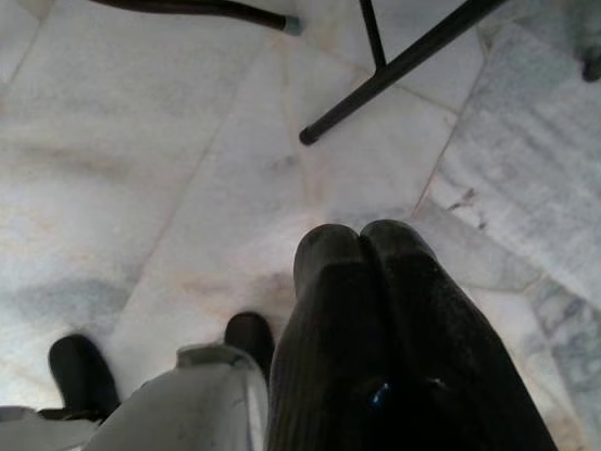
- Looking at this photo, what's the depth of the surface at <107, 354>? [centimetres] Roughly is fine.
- about 65 centimetres
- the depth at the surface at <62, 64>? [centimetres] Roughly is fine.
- about 67 centimetres
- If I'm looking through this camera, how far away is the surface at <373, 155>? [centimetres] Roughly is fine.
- about 65 centimetres
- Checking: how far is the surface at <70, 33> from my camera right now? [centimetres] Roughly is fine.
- about 68 centimetres
